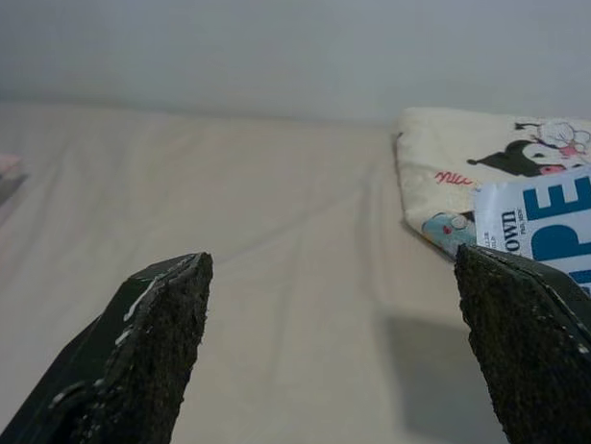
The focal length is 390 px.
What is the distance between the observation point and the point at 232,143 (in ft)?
2.856

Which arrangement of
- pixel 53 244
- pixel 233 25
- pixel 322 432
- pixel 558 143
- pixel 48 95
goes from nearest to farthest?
pixel 322 432 < pixel 53 244 < pixel 558 143 < pixel 233 25 < pixel 48 95

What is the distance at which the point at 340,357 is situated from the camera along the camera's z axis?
47.9 centimetres

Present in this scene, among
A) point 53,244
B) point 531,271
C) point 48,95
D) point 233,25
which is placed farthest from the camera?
point 48,95

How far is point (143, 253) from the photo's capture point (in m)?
0.622

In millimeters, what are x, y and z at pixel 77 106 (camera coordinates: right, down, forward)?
(-541, -287, 979)

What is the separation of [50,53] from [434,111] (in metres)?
0.884

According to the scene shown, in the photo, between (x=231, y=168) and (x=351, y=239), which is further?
(x=231, y=168)

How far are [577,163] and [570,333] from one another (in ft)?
2.630

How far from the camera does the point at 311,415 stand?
16.79 inches

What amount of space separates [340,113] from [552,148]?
43.8cm

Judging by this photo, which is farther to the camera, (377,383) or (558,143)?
(558,143)

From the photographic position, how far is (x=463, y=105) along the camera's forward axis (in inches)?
35.14

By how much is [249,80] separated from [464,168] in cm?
51.1

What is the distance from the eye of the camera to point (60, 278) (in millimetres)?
585

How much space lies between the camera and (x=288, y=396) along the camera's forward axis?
1.458 feet

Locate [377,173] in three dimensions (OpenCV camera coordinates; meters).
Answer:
(0.160, -0.094, 0.778)

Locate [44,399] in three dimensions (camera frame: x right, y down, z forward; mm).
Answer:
(-36, 25, 56)

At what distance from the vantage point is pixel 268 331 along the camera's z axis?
51.1 centimetres

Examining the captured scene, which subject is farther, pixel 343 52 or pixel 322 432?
pixel 343 52

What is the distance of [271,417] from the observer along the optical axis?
1.402 ft

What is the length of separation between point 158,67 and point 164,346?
0.968 m

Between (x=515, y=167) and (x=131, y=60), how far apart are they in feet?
2.779
